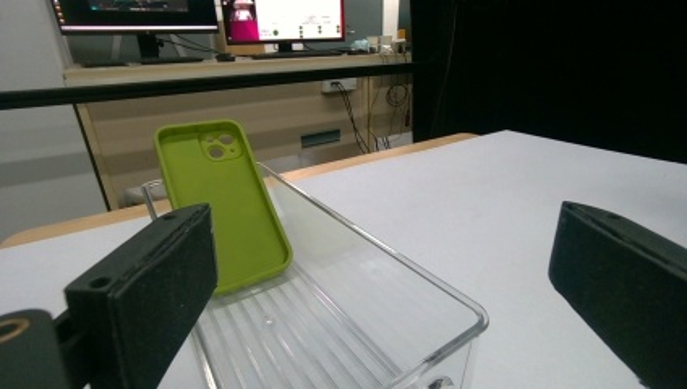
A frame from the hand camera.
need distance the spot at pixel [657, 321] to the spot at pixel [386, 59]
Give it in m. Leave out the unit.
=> 1.769
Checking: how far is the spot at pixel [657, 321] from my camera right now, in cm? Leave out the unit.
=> 6.3
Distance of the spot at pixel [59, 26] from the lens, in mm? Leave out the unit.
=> 1369
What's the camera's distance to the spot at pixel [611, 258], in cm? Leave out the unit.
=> 7.2
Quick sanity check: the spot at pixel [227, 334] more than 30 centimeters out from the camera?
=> Nope.
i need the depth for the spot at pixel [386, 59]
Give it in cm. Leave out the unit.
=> 169.1
